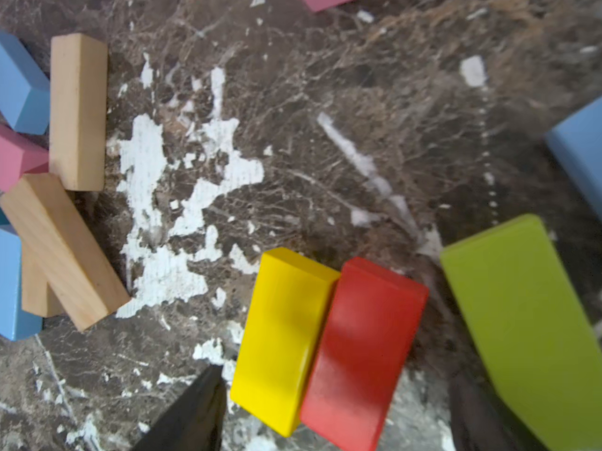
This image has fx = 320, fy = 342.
### What is the length of the yellow block at pixel (296, 283) at its widest or tallest, whichever is longer, in centimeters?
6.2 cm.

### The yellow block at pixel (296, 283) is how far from the camera, in centimeters?
11.7 cm.

### Guess how far the red block at pixel (371, 326) is from the lens. Report lengths in centimeters.
10.8 cm.

